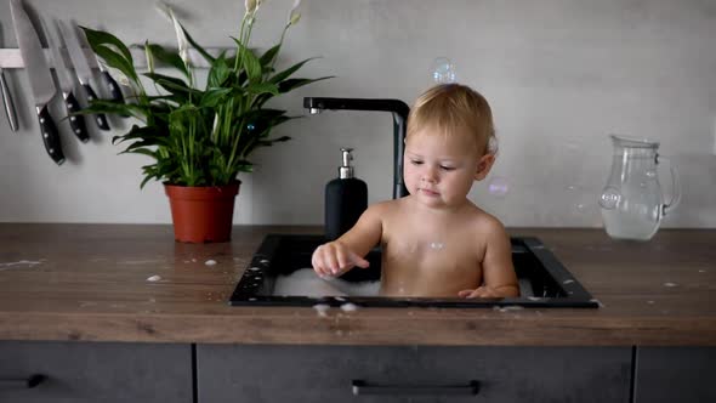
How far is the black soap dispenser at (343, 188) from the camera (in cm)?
131.1
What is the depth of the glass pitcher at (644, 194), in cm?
141.2
